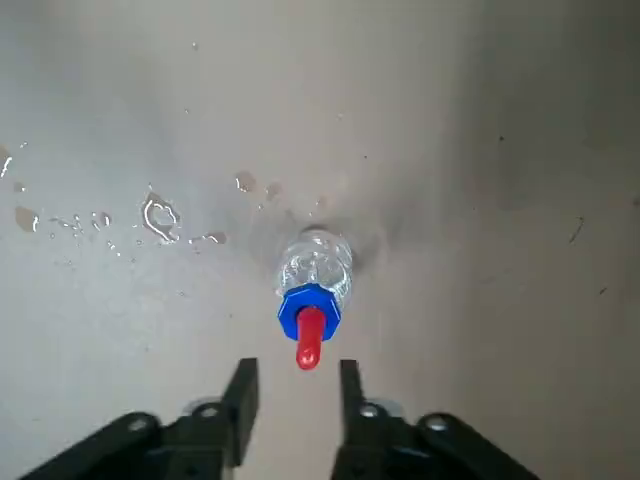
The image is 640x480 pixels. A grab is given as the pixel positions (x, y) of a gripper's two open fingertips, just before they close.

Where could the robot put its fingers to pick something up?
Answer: [[276, 334], [341, 304]]

